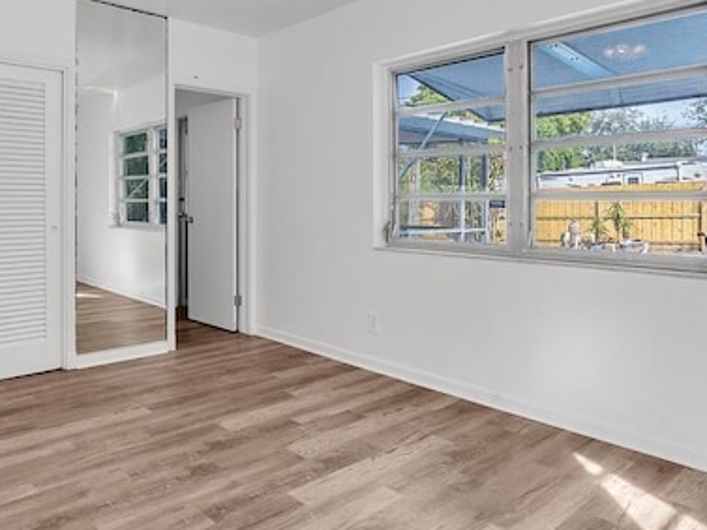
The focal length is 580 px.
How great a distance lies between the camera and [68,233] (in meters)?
3.73

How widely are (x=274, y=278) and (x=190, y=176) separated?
1427mm

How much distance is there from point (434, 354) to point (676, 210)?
153 centimetres

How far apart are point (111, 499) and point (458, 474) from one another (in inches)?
56.7

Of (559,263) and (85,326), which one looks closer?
(559,263)

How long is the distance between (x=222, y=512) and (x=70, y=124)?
2775mm

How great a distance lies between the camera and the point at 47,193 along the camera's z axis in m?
3.63

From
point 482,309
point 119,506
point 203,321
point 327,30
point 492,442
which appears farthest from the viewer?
point 203,321

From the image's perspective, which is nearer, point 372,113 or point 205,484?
point 205,484

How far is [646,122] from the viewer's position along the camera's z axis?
9.91 feet

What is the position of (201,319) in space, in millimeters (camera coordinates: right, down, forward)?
(-1463, 517, 5455)

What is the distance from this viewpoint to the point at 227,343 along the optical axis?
4.72 meters

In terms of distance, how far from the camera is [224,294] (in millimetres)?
5178

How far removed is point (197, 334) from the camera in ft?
16.5

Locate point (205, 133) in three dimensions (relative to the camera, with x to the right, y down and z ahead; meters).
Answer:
(-1.38, -1.22, 5.20)

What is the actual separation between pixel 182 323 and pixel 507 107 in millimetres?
3543

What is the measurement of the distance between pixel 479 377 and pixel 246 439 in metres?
1.45

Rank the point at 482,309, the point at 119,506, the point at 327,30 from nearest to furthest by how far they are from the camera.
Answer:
1. the point at 119,506
2. the point at 482,309
3. the point at 327,30

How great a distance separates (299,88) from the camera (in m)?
4.54

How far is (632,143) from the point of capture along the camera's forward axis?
3.05m

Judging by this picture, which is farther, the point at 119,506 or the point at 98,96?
the point at 98,96

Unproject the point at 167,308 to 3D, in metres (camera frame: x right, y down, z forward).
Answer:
(-1.46, 0.34, 4.42)

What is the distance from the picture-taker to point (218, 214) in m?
5.15
